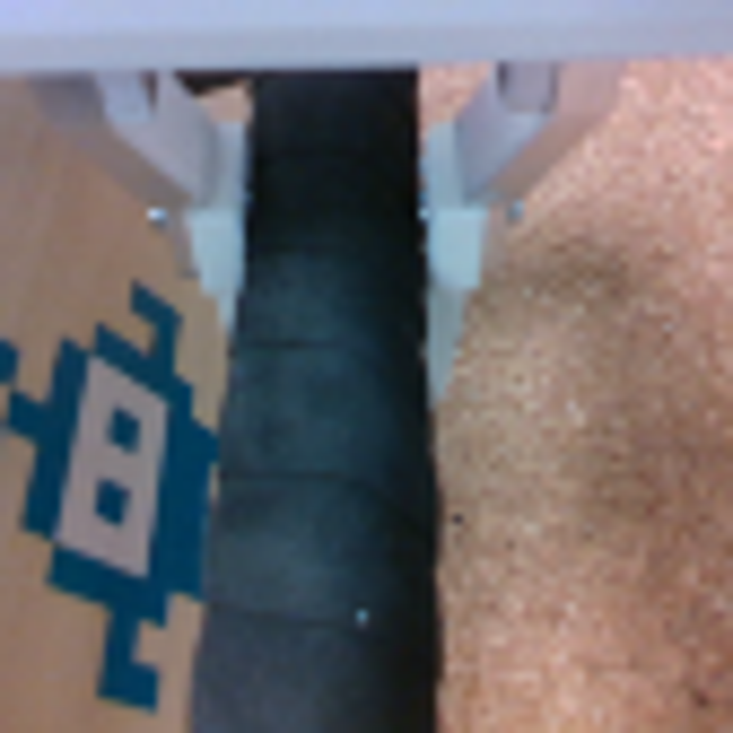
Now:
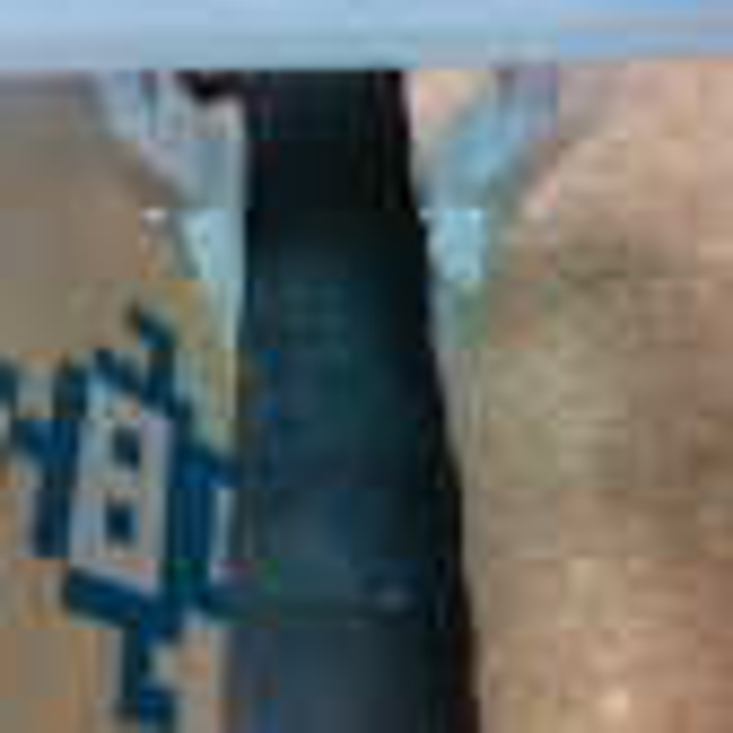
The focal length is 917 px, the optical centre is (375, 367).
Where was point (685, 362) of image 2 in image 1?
out of view
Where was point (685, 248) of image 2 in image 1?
out of view
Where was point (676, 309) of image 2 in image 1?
out of view
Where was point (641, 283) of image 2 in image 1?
out of view
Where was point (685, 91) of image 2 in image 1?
out of view
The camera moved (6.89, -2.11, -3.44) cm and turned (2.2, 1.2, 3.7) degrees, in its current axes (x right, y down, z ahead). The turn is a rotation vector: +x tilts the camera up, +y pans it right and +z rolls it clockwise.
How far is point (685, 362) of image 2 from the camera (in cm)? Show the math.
In image 1: out of view, so can't triangulate
Estimated depth: about 25.7 cm
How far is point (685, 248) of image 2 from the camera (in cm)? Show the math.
In image 1: out of view, so can't triangulate
Estimated depth: about 27.3 cm
